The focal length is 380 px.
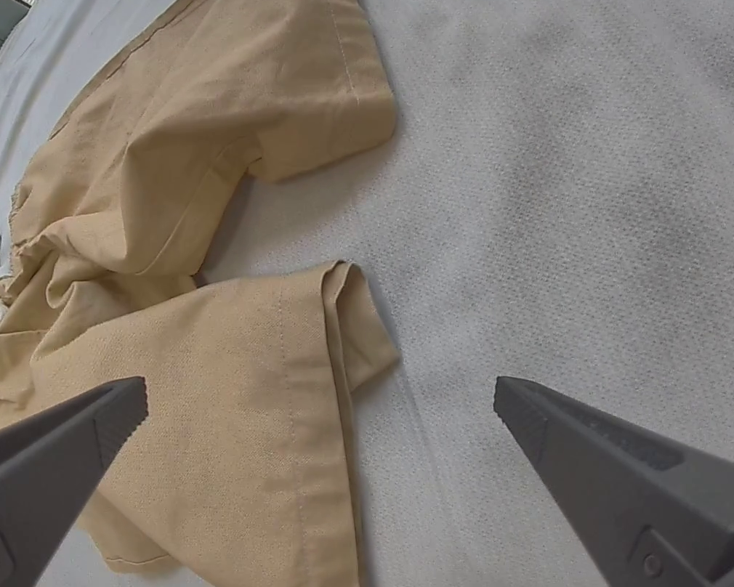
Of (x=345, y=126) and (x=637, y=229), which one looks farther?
(x=345, y=126)

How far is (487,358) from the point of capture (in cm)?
14.2

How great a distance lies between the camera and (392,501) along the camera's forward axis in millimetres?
153

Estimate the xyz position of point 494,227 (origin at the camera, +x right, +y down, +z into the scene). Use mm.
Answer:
(49, -24, 141)

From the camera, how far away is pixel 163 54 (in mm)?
237

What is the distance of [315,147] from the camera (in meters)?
0.155

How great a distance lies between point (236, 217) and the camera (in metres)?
0.196

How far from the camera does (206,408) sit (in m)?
0.163

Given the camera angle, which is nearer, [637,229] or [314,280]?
[637,229]

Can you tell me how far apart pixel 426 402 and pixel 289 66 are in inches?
5.87

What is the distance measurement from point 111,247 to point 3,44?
131.8 cm

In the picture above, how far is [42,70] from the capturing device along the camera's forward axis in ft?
1.261

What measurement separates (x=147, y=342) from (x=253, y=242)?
0.075m

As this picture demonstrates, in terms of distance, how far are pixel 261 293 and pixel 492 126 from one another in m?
0.121

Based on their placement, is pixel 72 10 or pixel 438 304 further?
pixel 72 10

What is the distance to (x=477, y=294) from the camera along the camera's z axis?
0.471 ft

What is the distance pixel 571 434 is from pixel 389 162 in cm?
12.9

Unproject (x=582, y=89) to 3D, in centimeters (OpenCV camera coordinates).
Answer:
(8.8, -7.4, 12.5)

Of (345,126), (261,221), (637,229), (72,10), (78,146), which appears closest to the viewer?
(637,229)

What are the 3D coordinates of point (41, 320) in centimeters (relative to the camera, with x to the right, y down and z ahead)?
(-27.0, 3.9, 25.4)

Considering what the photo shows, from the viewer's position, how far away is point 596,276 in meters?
0.127

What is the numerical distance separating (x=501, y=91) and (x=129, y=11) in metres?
0.424

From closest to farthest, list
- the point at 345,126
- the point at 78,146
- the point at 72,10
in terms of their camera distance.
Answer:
the point at 345,126
the point at 78,146
the point at 72,10
